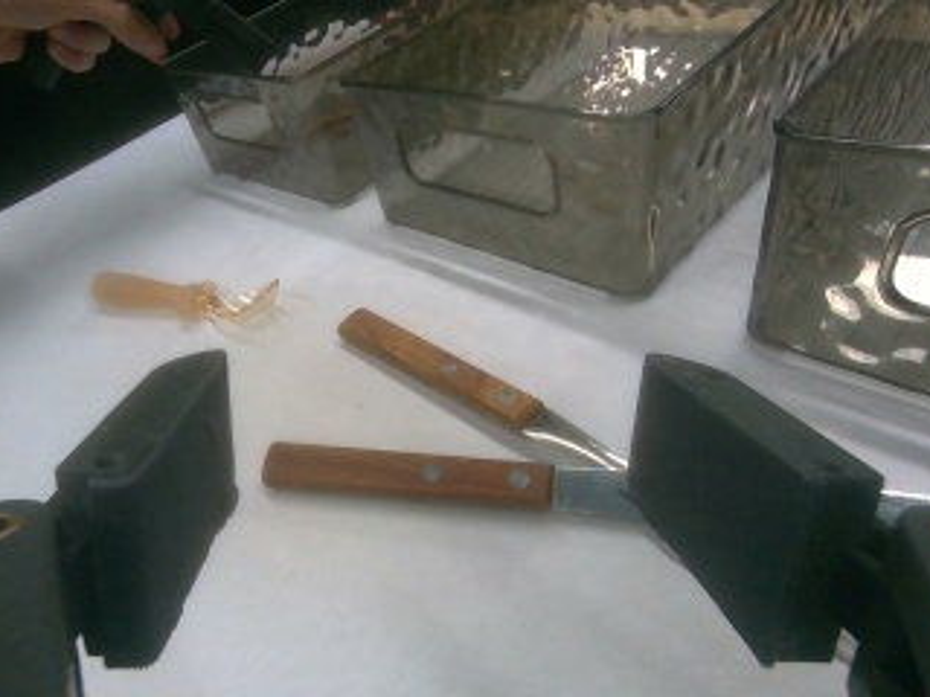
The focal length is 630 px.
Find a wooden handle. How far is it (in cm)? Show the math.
Location: (318, 469)
Endpoints: (266, 463), (550, 487)
Apparent size = √((550 − 266)² + (487 − 463)²) = 285 px
Actual size ≈ 9.5 cm
Depth = focal length × actual size ÷ apparent size = 630 × 9.5 ÷ 285 = 21.0 cm
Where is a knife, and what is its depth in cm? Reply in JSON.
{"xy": [385, 341], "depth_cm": 25.5}
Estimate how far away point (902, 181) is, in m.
0.153
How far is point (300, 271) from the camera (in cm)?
32.6
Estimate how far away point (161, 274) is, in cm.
36.2
